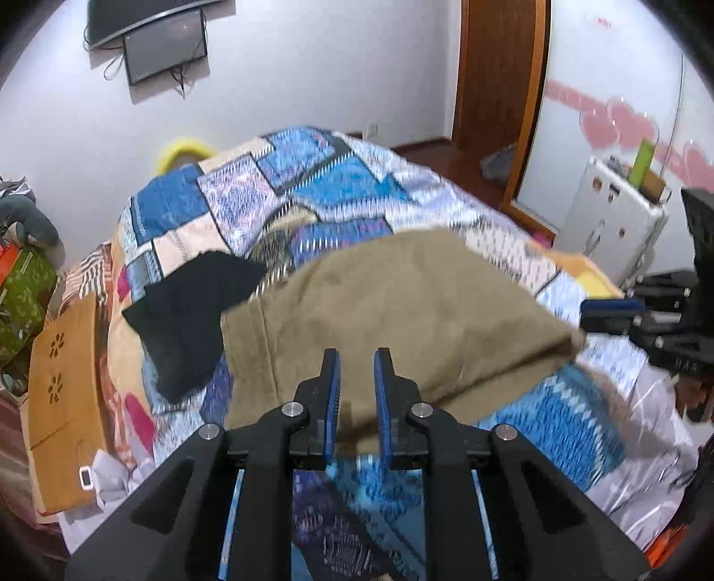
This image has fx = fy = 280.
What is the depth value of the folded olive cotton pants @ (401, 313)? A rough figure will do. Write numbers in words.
Two hundred twenty-eight millimetres.
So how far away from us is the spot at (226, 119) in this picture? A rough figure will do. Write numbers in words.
One thousand one hundred twenty-one millimetres.
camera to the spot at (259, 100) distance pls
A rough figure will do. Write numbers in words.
One thousand one hundred sixty-one millimetres.
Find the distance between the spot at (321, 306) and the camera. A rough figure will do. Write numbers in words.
Two hundred forty-eight millimetres.
